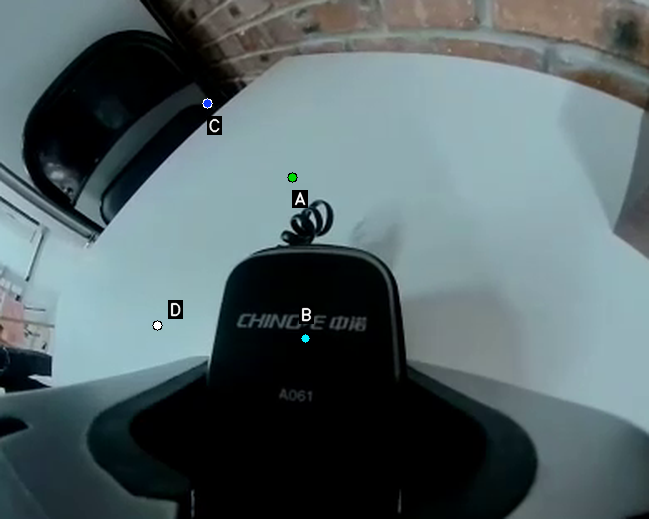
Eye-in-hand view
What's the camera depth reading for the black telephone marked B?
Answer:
I'd say 9.0 centimetres.
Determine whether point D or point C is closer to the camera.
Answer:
That would be point D.
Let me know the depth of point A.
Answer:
That's 20.7 centimetres.
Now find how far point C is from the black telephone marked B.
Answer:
Looks like 66.8 centimetres.
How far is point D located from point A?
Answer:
Looks like 17.7 centimetres.
